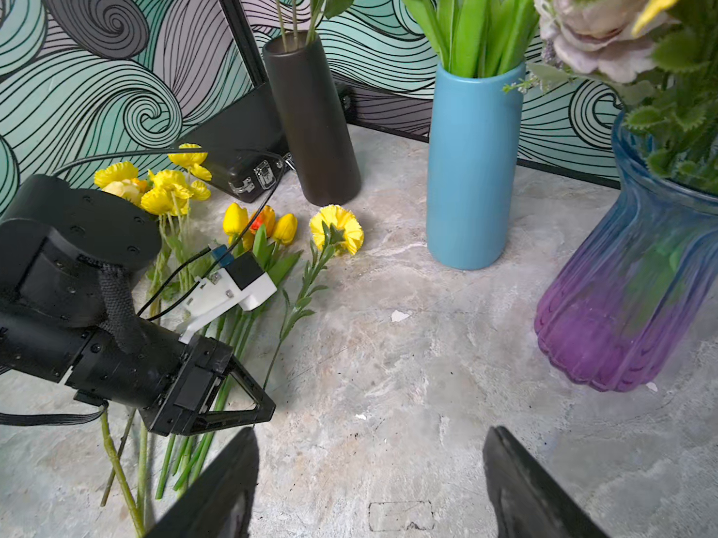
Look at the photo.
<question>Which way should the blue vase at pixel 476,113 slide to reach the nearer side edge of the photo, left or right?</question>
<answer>right</answer>
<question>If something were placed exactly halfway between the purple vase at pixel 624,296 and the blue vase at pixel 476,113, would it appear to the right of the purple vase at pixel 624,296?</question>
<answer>no</answer>
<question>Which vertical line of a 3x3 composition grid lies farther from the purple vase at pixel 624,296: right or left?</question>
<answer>left</answer>
